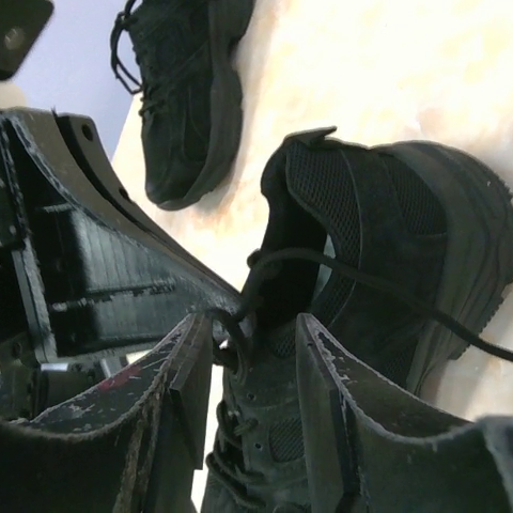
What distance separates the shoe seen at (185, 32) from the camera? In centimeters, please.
42 centimetres.
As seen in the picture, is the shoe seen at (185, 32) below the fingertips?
Nope.
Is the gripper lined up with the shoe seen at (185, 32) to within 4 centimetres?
Nope.
